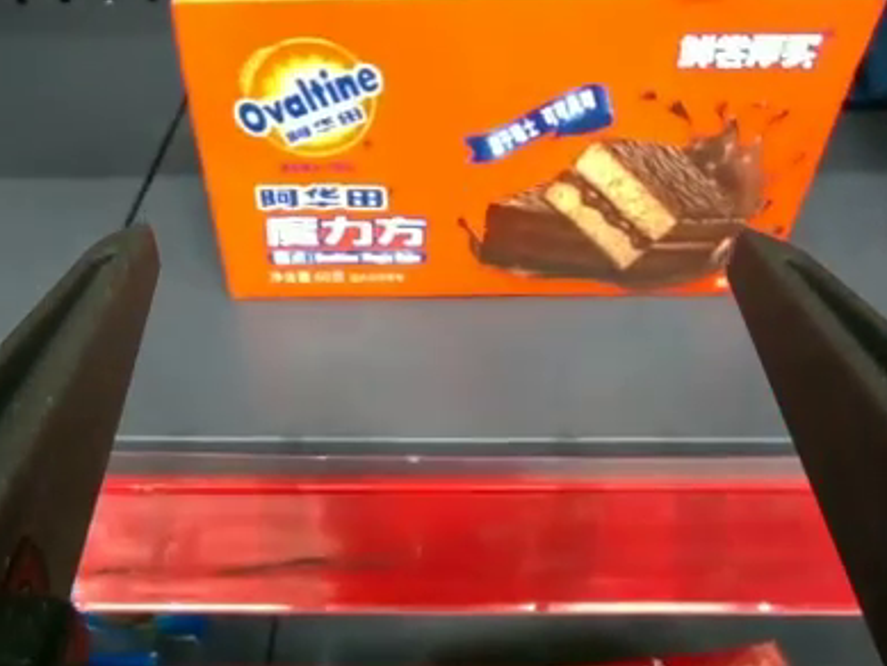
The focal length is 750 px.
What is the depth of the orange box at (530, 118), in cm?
21.6
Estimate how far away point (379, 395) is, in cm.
22.5
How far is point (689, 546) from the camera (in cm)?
20.8
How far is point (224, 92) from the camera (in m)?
0.210
